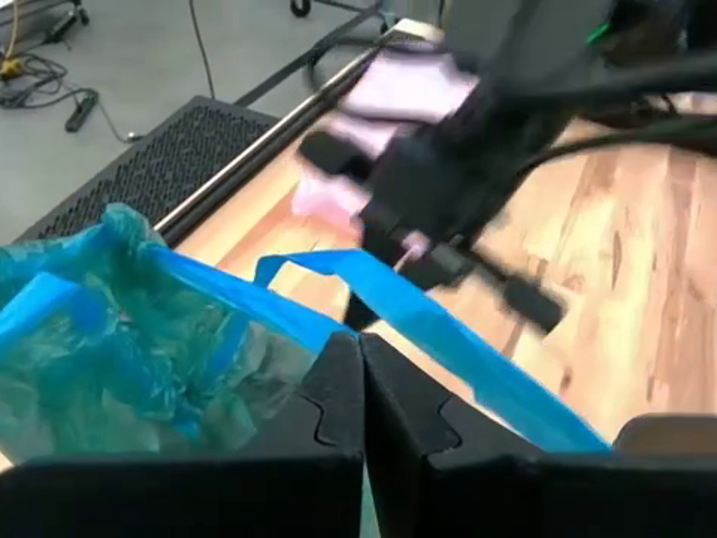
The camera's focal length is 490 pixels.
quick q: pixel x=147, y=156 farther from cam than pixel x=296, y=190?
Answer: yes
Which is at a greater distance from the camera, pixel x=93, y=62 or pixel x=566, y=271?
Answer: pixel x=93, y=62
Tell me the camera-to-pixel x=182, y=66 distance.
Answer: 2.30 metres
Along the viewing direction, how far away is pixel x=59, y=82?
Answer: 2.11 metres
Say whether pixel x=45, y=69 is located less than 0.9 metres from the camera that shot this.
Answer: no
